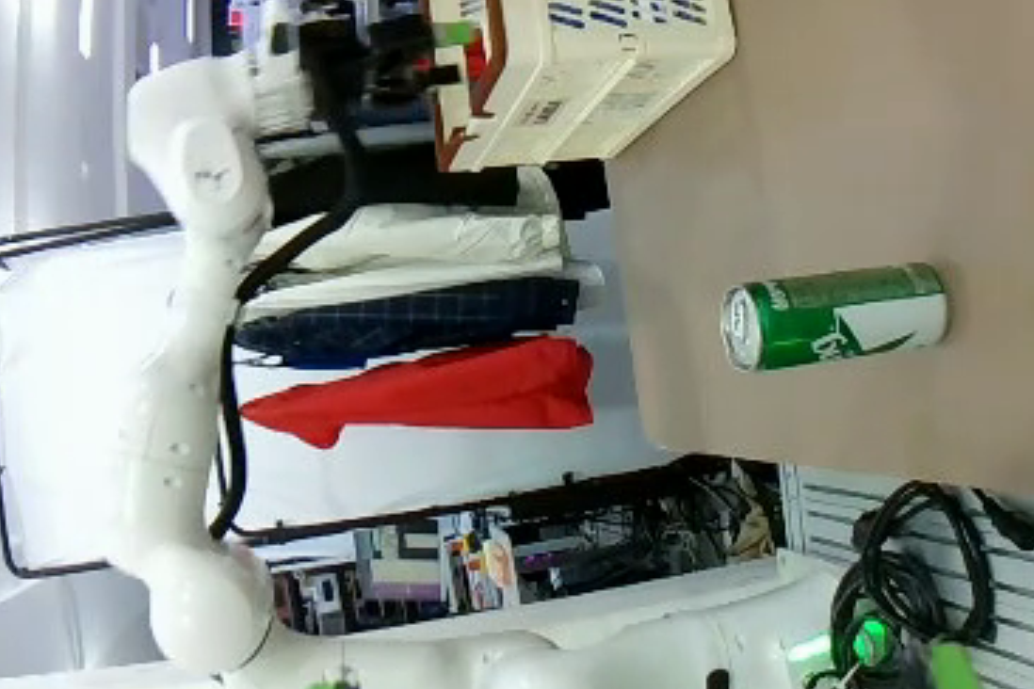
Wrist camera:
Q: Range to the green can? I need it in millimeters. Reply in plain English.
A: Looks like 569 mm.
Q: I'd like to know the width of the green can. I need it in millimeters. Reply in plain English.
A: My estimate is 49 mm.
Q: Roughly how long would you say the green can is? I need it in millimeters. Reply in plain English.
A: Looks like 140 mm.
